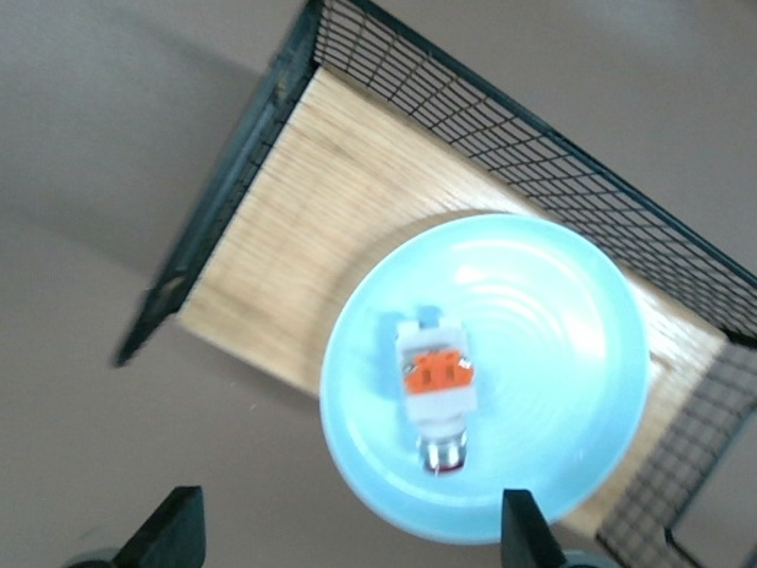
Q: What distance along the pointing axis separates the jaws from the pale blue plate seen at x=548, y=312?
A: It's 15.4 cm.
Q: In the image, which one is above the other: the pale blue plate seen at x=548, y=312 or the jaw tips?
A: The pale blue plate seen at x=548, y=312 appears above the jaw tips in the image.
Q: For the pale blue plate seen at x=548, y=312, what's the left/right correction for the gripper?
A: 10.0 cm right or so.
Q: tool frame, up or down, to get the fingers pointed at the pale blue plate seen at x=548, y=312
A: Move the gripper up.
